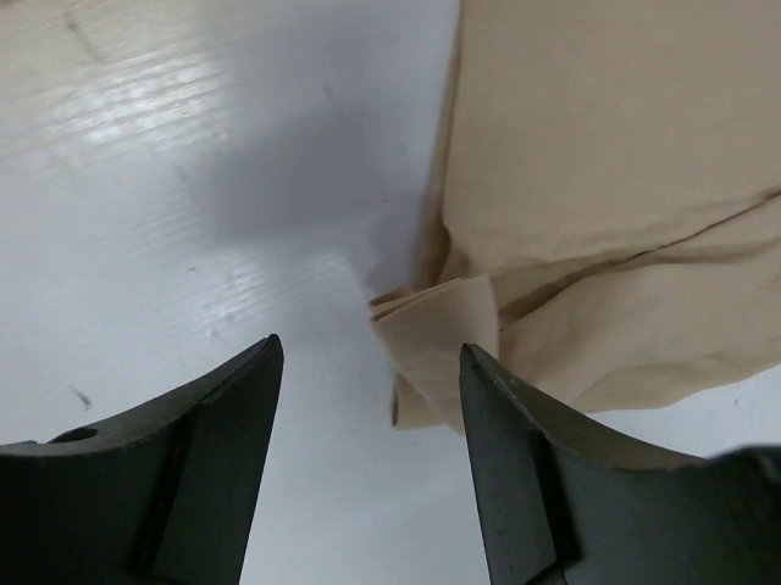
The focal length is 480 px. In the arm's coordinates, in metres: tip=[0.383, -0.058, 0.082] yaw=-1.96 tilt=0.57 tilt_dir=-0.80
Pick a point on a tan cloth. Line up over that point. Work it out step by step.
Tan cloth: pixel (603, 216)
Spot straight below the gripper: (337, 279)
Error right in the picture ~ 0.133 m
Error up in the picture ~ 0.024 m
Picture right, in the arm's axes = (cos(yaw), sin(yaw)) = (cos(-1.96), sin(-1.96)) = (-0.379, -0.925)
Picture up, in the arm's axes = (-sin(yaw), cos(yaw)) = (0.925, -0.379)
Move = error right * picture right + error up * picture up = 0.133 * (-0.379, -0.925) + 0.024 * (0.925, -0.379) = (-0.028, -0.132) m
Goal = tip + move = (0.383, -0.058) + (-0.028, -0.132) = (0.355, -0.190) m
Distance to move = sqrt((-0.028)**2 + (-0.132)**2) = 0.135 m
Lined up already (within 0.02 m)? 0.135 >= 0.02, so no
